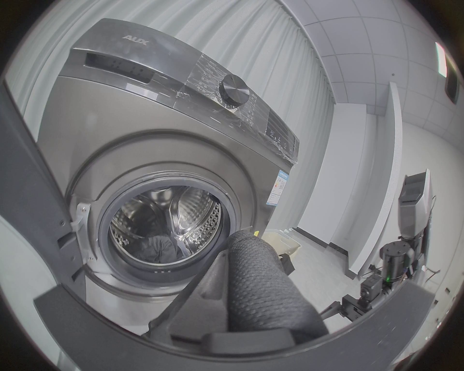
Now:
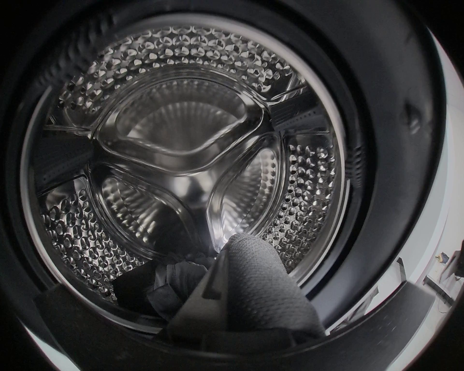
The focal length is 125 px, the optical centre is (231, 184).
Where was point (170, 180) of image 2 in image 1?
[149, 192]
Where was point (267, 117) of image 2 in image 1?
hidden
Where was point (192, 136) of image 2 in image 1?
hidden
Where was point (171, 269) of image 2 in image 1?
[151, 239]
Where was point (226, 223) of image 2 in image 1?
[180, 215]
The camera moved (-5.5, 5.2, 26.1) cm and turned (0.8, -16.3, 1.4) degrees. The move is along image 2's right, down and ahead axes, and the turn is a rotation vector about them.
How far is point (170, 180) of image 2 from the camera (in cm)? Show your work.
In image 1: (149, 192)
Lens distortion: too large to triangulate
Depth by eye ≈ 24.1 cm
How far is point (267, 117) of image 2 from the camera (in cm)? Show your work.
In image 1: hidden, so can't triangulate
Depth by eye ≈ 27.7 cm
